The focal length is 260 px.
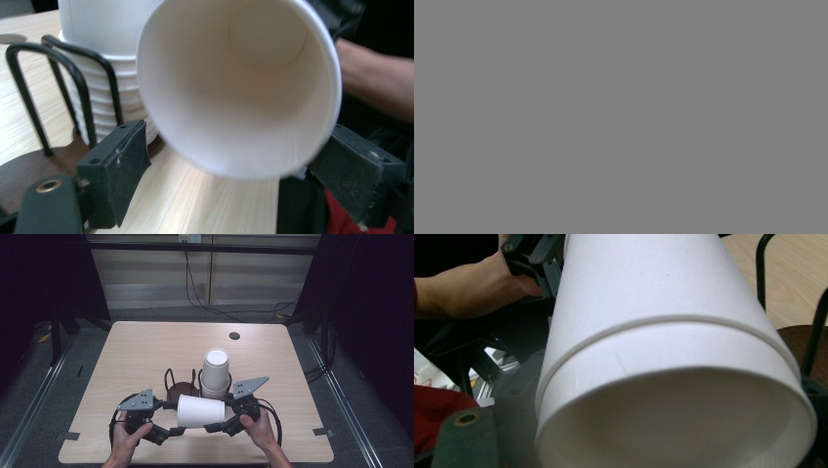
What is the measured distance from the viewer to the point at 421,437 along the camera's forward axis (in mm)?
306

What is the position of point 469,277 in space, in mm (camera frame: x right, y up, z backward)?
(-206, 101, -353)

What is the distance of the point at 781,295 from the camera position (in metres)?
0.315

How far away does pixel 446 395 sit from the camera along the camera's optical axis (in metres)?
0.370

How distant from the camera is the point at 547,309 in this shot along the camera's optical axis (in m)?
0.415

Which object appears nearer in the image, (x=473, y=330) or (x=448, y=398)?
(x=448, y=398)

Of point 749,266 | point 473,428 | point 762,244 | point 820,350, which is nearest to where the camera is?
point 473,428

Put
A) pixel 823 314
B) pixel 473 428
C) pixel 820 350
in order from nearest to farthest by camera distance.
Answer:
1. pixel 473 428
2. pixel 823 314
3. pixel 820 350

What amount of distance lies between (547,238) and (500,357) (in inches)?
64.14

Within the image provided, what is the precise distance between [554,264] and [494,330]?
32.4 centimetres

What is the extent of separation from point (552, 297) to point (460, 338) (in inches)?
14.23

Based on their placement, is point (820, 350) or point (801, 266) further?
point (801, 266)

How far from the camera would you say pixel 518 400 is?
70mm

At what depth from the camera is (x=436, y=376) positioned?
1749 mm

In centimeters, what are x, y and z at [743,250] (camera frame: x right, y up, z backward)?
(20.7, 16.9, -42.3)

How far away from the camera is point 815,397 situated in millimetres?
69

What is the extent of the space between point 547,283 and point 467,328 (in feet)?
1.102

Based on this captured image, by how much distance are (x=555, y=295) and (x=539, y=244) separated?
0.042 metres

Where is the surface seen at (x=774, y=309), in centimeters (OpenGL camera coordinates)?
(18.5, 5.1, -30.4)

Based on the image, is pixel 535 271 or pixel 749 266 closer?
pixel 535 271

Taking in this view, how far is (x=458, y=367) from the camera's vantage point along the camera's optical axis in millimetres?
1304

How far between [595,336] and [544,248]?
127 mm

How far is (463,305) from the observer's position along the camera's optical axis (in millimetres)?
380
